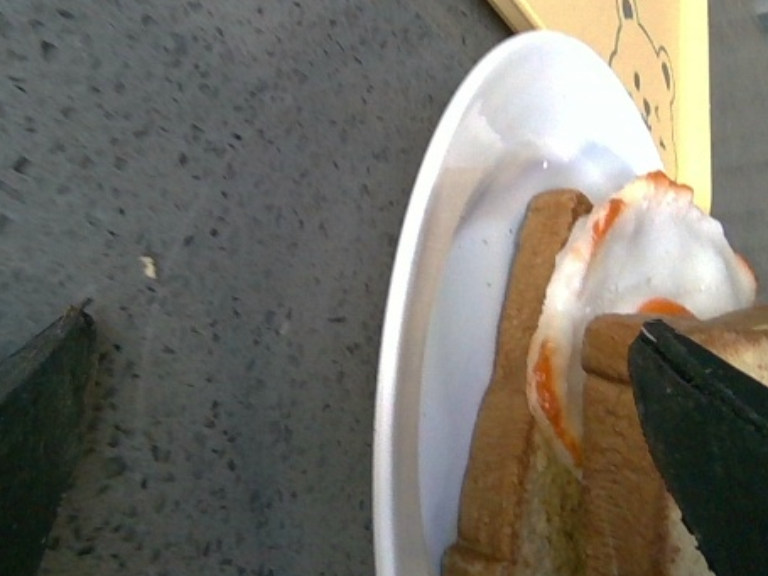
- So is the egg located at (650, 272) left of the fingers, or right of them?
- The egg located at (650, 272) lies to the gripper's right.
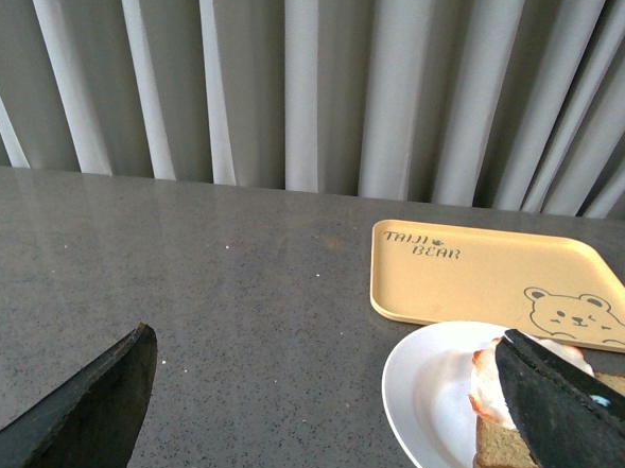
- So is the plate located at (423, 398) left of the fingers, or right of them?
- The plate located at (423, 398) lies to the gripper's right.
